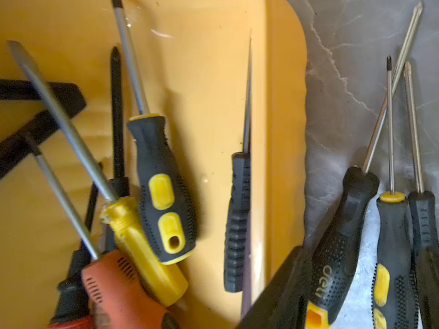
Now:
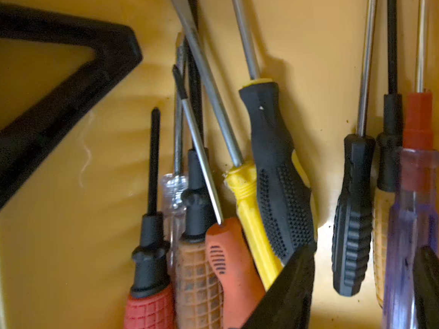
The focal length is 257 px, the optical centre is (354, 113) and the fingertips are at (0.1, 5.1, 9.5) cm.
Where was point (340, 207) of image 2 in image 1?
[228, 214]
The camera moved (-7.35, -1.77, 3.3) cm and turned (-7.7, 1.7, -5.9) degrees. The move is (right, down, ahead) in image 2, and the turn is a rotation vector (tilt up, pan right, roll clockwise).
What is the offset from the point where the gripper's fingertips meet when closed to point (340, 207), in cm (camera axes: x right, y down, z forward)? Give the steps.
In image 1: (228, 214)
Lens distortion: small
With the camera's turn undone = (228, 214) rotated by (7.7, -1.7, 5.9) degrees = (216, 164)
Parallax in x = 216 − 340 = -124 px
Pixels from centre = 216 − 354 = -138 px
Depth = (focal length × move right − pixels from centre × move ahead) ÷ parallax = (257 × (-7.35) − (-138) × 3.3) ÷ (-124) = (-1888.95 − (-455.4)) ÷ (-124) = -1433.55 ÷ (-124) = 11.6 cm
Right of the camera ≈ -0.6 cm
Down from the camera ≈ 3.9 cm
From the fingertips = (right, down, depth) − fingertips = (-0.6, 3.9, 11.6) − (0.1, 5.1, 9.5) = (-0.7, -1.2, 2.1) cm
Between the fingers? no
